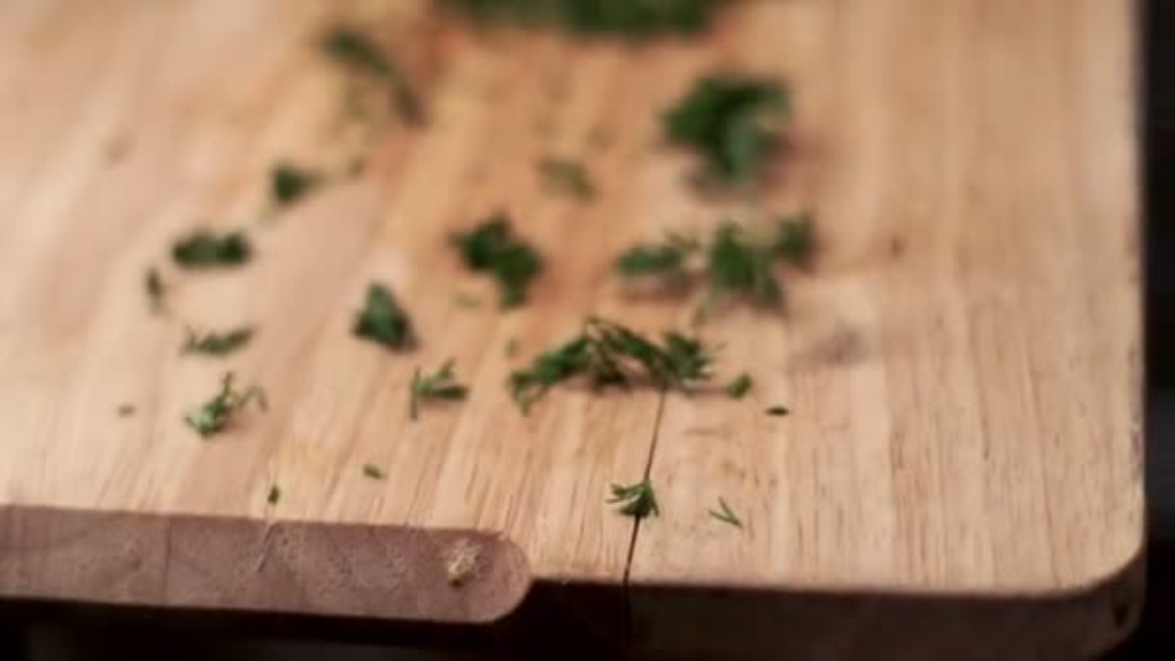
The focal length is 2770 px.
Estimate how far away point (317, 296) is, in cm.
43.2
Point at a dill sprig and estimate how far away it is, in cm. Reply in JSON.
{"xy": [615, 362], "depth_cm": 41.0}
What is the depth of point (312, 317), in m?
0.43
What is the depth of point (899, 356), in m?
0.41
